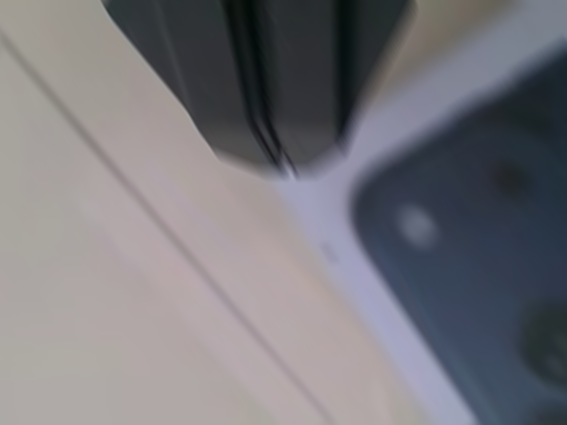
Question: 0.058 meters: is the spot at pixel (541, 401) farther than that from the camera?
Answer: yep

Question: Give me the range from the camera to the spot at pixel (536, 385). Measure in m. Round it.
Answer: 0.13

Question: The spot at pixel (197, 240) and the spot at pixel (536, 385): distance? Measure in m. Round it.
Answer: 0.11

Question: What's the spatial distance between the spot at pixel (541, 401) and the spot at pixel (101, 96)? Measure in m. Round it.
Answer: 0.15

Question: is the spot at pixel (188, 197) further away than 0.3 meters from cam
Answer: nope

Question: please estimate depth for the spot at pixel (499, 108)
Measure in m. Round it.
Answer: 0.11

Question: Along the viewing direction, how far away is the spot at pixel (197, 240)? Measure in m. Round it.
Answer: 0.21

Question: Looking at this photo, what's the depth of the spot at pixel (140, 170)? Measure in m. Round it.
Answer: 0.20

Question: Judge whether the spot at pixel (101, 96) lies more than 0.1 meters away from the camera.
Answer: yep

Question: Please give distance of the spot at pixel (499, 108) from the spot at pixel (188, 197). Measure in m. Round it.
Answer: 0.11

